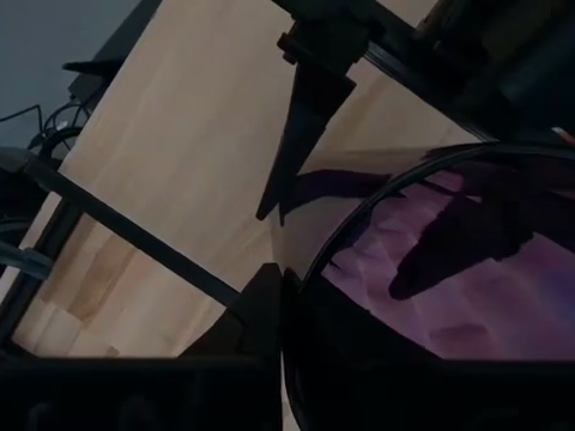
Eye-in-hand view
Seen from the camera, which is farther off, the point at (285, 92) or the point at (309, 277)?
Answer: point at (285, 92)
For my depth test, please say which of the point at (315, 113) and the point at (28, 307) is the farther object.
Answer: point at (28, 307)
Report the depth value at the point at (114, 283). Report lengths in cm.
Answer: 38.0
